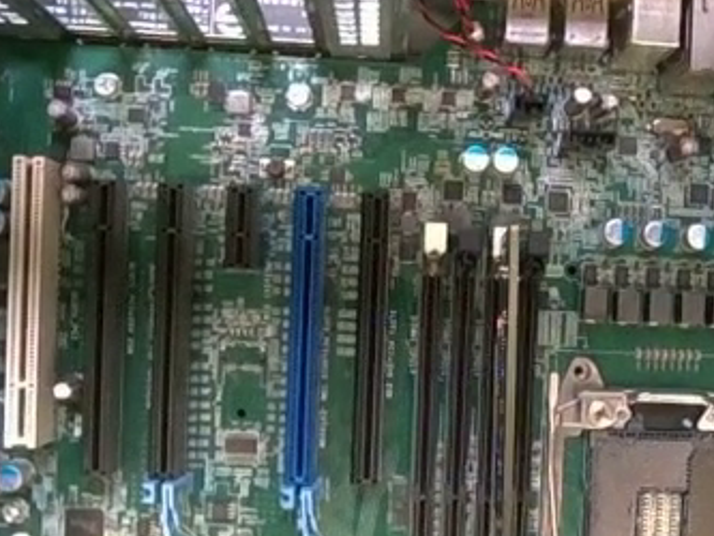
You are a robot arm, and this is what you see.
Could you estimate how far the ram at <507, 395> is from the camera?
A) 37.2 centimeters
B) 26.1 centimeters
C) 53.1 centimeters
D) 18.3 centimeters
B
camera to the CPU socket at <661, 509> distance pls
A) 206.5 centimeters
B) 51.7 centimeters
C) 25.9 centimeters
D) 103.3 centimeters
C
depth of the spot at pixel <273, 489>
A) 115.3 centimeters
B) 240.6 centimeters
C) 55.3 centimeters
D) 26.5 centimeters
D
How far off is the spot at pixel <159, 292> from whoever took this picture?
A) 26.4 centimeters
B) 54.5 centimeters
A
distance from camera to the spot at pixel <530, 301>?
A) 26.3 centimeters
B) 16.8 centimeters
A
